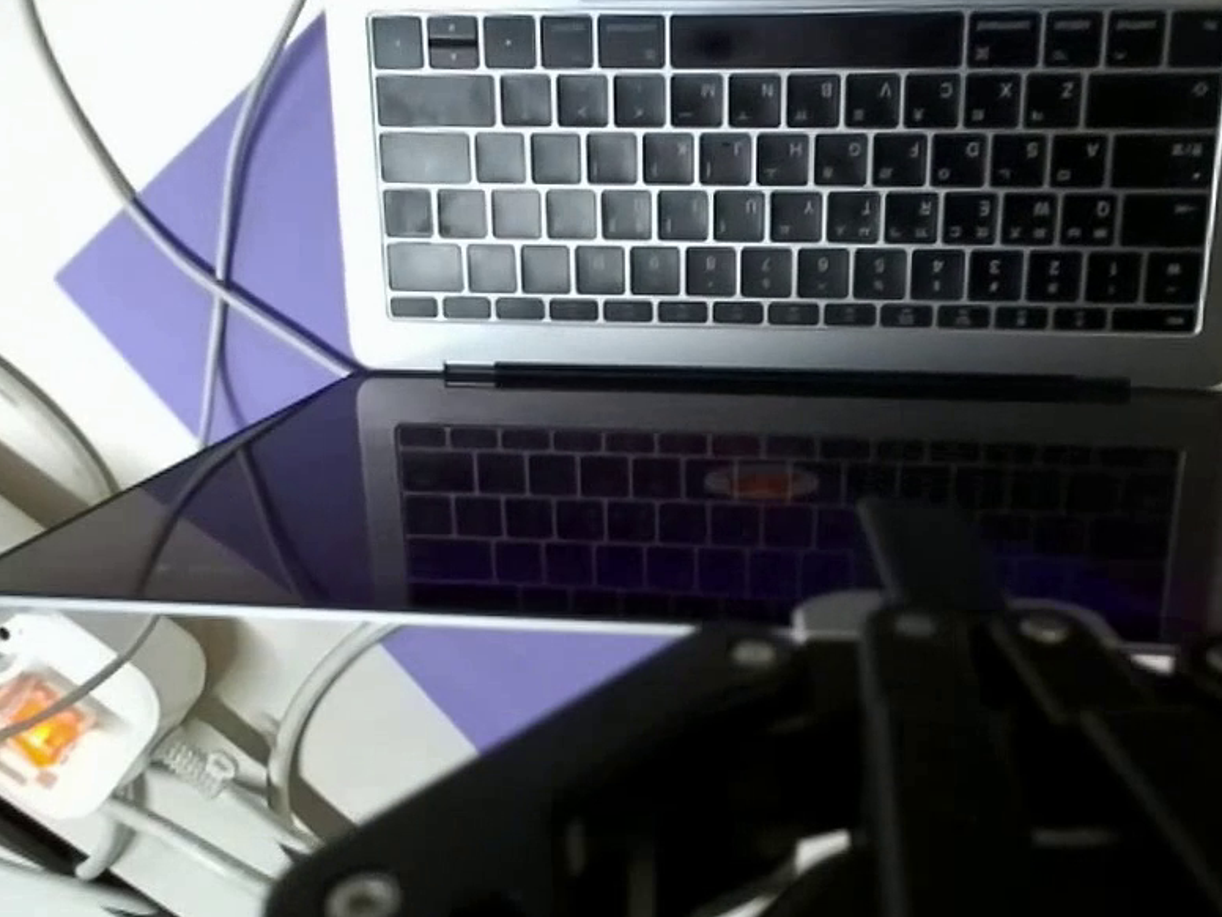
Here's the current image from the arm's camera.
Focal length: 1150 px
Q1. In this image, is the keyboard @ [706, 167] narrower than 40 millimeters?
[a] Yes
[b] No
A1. b

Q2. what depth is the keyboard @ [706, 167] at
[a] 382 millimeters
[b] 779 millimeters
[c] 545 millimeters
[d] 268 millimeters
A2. a

